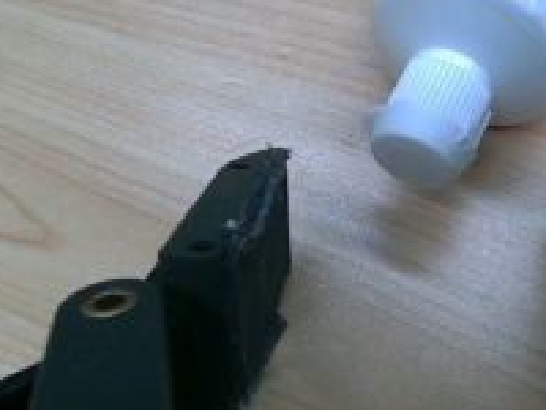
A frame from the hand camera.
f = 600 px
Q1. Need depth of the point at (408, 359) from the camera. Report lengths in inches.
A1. around 4.0 in

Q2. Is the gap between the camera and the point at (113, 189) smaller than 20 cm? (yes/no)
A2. yes

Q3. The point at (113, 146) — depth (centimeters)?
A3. around 13.2 cm

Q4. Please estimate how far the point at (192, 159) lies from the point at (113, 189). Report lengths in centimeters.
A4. around 1.7 cm

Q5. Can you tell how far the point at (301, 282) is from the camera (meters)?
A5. around 0.111 m

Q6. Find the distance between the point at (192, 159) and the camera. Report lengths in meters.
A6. around 0.127 m

